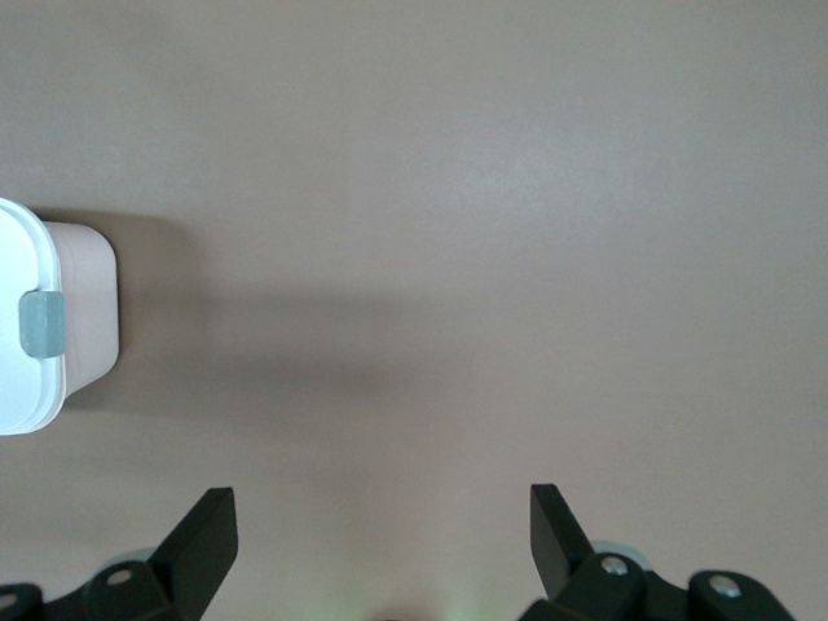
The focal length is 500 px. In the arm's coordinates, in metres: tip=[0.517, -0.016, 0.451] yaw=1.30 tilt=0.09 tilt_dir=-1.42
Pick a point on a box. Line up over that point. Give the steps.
Box: at (32, 324)
Spot straight below the gripper: (435, 304)
Offset right in the picture ~ -0.322 m
Offset up in the picture ~ 0.017 m (measured parallel to the ground, though from here the point appears below the landing spot)
Picture right, in the arm's axes = (cos(yaw), sin(yaw)) = (cos(1.30), sin(1.30)) = (0.267, 0.964)
Picture up, in the arm's axes = (-sin(yaw), cos(yaw)) = (-0.964, 0.267)
Move = offset right * picture right + offset up * picture up = -0.322 * (0.267, 0.964) + 0.017 * (-0.964, 0.267) = (-0.102, -0.306) m
Goal = tip + move = (0.517, -0.016) + (-0.102, -0.306) = (0.415, -0.322) m
Length of the move = sqrt((-0.102)**2 + (-0.306)**2) = 0.323 m
Lined up already (within 0.02 m)? 0.323 >= 0.02, so no
